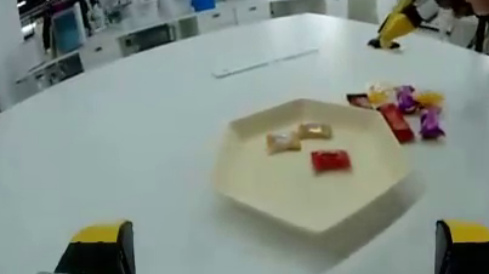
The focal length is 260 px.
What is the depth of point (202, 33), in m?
2.307
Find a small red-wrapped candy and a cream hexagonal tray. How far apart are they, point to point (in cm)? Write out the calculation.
Small red-wrapped candy: pixel (324, 159), depth ~ 28.0 cm
Cream hexagonal tray: pixel (278, 186), depth ~ 26.1 cm
Gap across the image ~ 5.7 cm
Depth gap = 28.0 - 26.1 = 1.9 cm
Distance = sqrt(gap across the image**2 + depth gap**2) = sqrt(5.7**2 + 1.9**2) = 6.0 cm
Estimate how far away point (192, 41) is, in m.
0.987
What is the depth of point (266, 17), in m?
2.599
